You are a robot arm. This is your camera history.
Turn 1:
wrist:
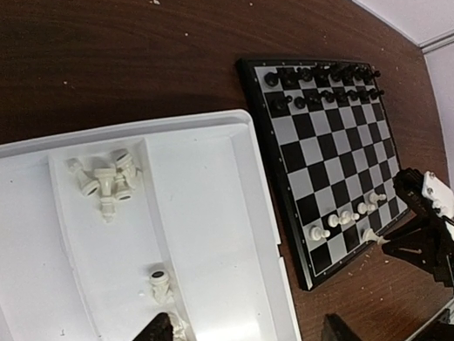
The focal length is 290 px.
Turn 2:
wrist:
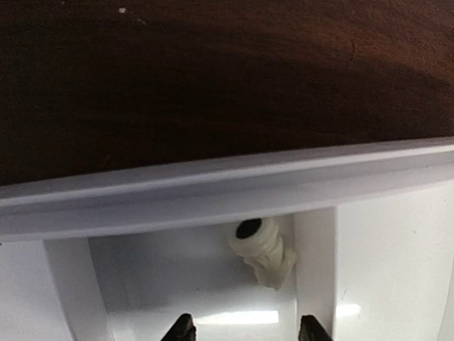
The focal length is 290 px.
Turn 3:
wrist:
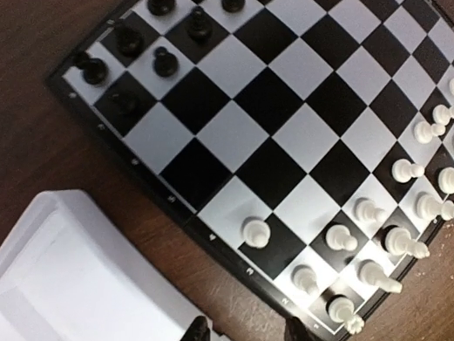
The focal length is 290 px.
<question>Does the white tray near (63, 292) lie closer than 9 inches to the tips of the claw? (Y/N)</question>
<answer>Y</answer>
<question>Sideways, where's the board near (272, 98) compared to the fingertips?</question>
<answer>Right by 0.6 inches</answer>
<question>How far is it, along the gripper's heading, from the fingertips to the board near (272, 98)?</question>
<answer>4.6 inches</answer>
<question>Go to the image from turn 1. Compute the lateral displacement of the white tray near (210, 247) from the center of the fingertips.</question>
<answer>Left by 1.5 inches</answer>
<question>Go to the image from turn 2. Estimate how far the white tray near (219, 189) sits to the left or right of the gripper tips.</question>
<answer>Left by 0.3 inches</answer>
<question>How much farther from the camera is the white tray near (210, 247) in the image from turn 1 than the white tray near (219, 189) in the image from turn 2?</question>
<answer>8.4 inches</answer>
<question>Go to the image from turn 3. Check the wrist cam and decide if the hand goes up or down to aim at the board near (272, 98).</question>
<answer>Up</answer>
